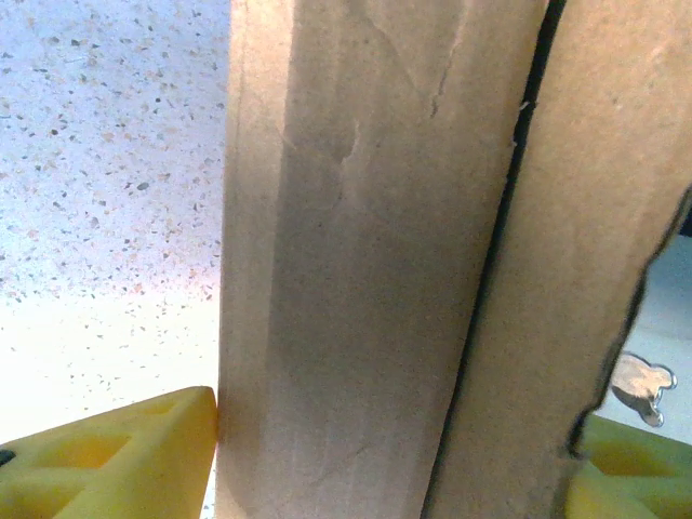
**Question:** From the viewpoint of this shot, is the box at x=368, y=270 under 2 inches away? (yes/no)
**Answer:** no

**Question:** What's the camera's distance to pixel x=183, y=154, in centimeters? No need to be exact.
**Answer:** 21

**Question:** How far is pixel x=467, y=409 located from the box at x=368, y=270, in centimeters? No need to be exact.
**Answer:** 3

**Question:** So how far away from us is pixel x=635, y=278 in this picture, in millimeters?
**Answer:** 46

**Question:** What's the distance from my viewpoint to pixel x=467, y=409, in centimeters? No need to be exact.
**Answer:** 7

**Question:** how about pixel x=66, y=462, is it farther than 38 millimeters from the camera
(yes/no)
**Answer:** yes

